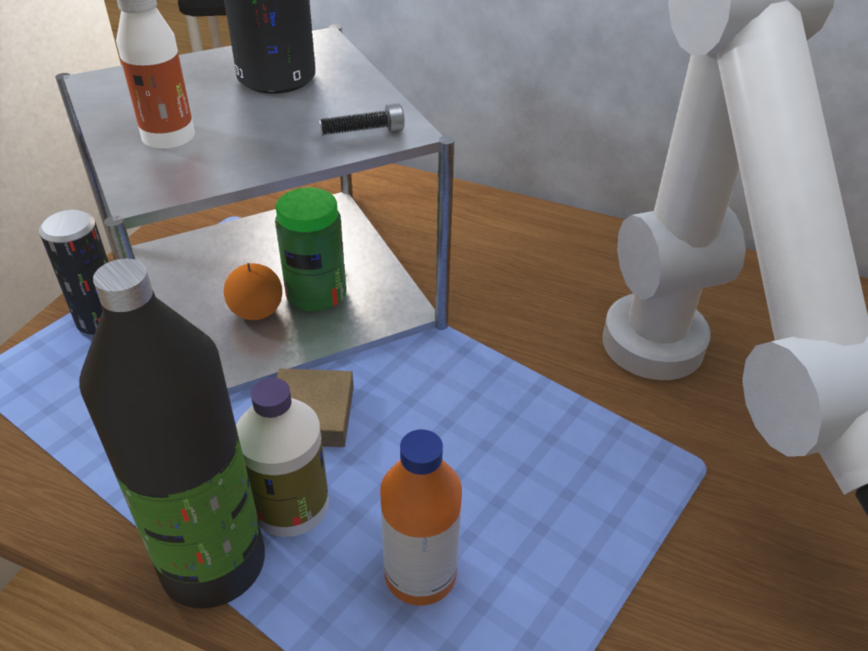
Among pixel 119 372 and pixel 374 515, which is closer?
pixel 119 372

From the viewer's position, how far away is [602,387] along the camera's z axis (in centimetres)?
83.4

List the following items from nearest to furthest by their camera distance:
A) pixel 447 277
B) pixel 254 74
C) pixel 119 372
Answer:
pixel 119 372 → pixel 254 74 → pixel 447 277

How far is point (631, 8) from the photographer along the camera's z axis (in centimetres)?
89.2

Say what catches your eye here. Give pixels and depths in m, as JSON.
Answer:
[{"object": "bottle", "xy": [420, 521], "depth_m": 0.572}]

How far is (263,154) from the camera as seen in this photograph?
28.14 inches

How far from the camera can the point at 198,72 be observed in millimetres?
831

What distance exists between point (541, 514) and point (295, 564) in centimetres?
21.9

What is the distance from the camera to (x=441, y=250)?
32.15 inches

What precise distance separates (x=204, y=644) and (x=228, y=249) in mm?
486

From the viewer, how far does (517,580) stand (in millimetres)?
670

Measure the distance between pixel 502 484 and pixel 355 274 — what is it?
329 millimetres

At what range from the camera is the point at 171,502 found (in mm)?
548

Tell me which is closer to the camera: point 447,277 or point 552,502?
point 552,502

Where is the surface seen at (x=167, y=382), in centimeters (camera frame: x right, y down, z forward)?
(-16.3, 3.5, 49.0)

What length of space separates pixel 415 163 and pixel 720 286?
45.1cm

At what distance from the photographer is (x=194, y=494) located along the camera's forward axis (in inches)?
21.68

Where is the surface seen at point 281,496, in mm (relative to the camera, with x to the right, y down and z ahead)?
(-124, 140, 656)
